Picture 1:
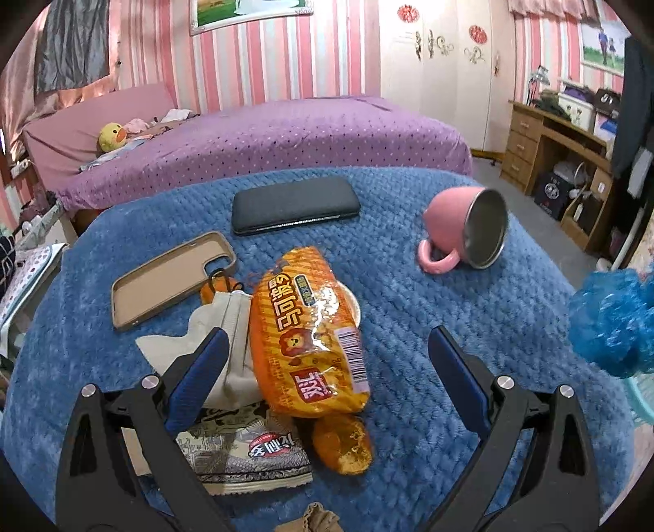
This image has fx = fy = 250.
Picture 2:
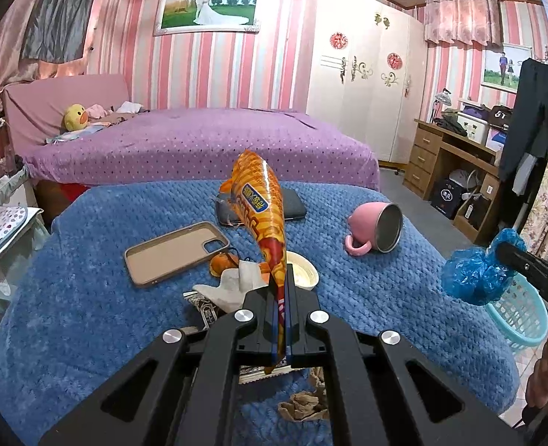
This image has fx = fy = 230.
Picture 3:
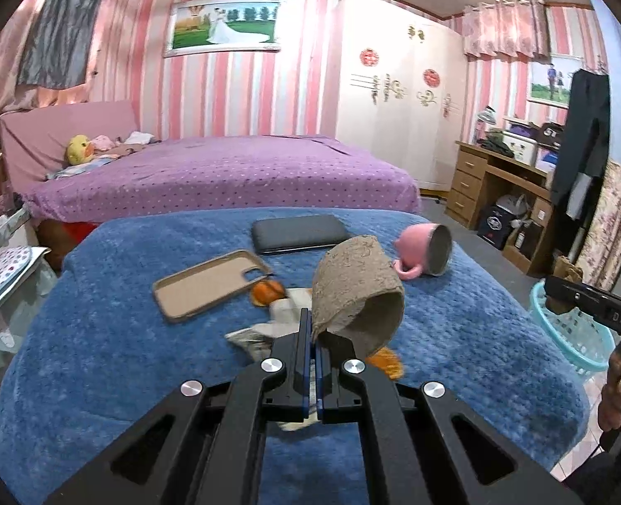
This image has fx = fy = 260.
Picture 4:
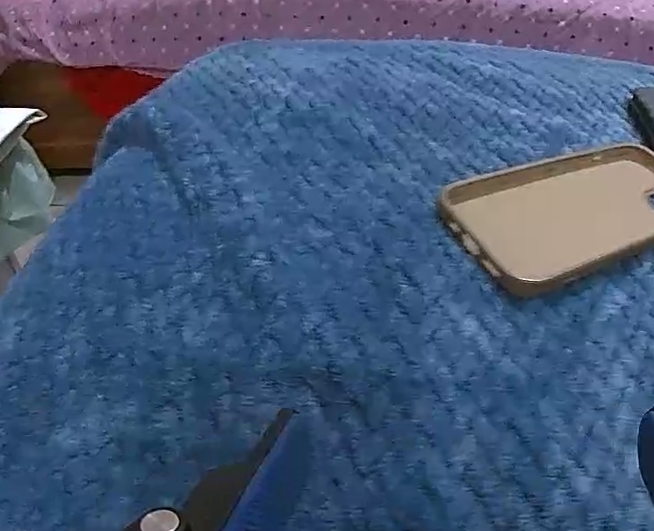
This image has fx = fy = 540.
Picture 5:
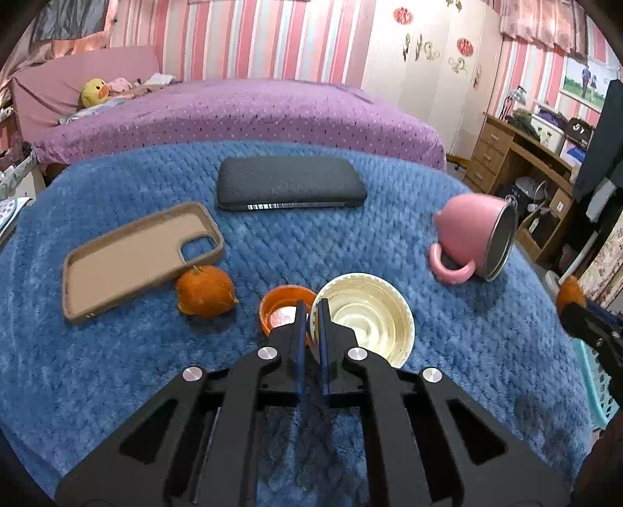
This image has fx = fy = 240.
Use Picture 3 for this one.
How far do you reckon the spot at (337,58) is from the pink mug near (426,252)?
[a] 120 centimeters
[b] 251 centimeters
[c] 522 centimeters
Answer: [b]
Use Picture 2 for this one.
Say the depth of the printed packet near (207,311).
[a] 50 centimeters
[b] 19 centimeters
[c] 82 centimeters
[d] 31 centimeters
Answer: [b]
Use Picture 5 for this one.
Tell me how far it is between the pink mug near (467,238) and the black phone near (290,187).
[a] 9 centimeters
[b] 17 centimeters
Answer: [b]
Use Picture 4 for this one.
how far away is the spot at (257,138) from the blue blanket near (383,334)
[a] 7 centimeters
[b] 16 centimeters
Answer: [b]
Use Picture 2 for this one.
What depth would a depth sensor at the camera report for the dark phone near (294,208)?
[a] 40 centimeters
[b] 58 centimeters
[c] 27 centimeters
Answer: [a]
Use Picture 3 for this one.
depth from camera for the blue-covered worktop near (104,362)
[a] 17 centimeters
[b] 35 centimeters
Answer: [a]
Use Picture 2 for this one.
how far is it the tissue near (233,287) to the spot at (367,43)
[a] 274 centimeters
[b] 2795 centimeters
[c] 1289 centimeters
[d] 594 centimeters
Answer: [a]
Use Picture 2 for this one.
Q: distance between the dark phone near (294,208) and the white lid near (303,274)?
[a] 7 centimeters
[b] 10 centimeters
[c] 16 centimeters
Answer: [c]
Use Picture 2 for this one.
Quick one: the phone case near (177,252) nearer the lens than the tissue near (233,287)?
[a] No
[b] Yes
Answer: [a]
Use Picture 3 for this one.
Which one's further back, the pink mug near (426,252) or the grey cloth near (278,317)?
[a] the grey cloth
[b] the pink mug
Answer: [b]
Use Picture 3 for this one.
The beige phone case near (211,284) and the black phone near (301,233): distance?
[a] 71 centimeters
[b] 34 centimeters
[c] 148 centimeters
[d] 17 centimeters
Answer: [d]
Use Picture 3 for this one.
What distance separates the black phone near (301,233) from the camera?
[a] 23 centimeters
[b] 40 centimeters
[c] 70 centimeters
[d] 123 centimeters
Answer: [b]
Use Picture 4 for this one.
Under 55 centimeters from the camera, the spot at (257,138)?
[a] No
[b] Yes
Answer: [b]
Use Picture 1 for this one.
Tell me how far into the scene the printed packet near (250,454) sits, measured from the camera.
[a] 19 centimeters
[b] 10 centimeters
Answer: [b]
